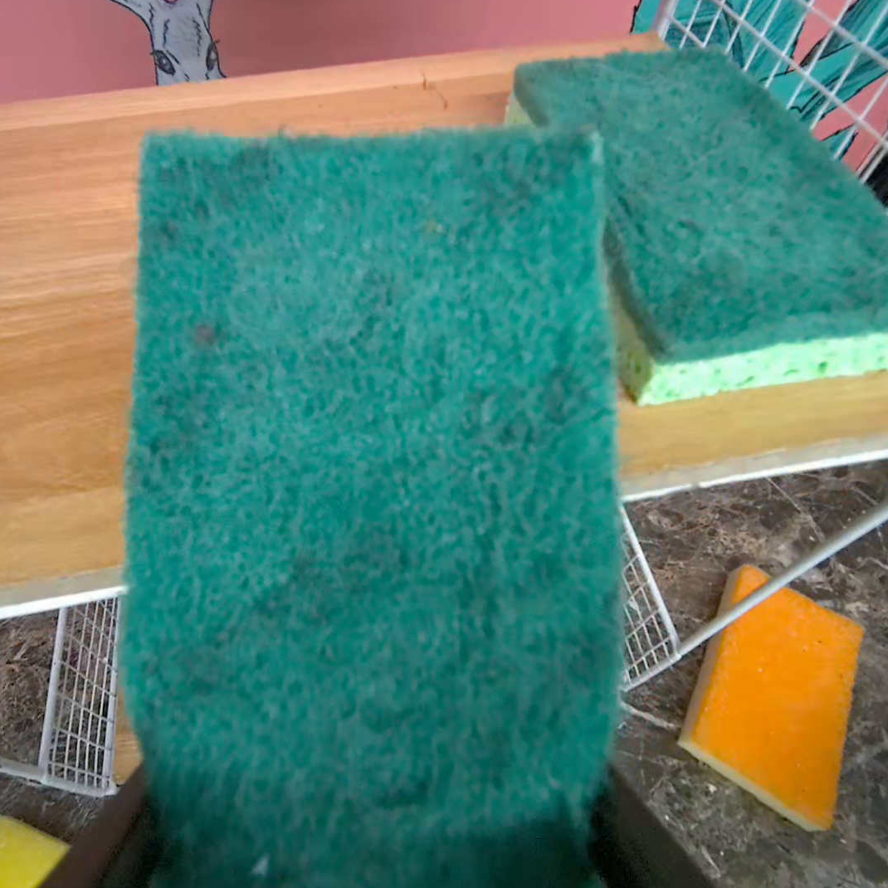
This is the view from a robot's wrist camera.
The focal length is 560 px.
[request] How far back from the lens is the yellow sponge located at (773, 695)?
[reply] 31.7 centimetres.
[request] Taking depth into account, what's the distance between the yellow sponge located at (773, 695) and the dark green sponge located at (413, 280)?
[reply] 37.0 centimetres.
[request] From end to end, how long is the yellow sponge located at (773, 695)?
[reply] 11.6 centimetres.
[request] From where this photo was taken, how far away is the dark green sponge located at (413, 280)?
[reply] 6.9 centimetres.
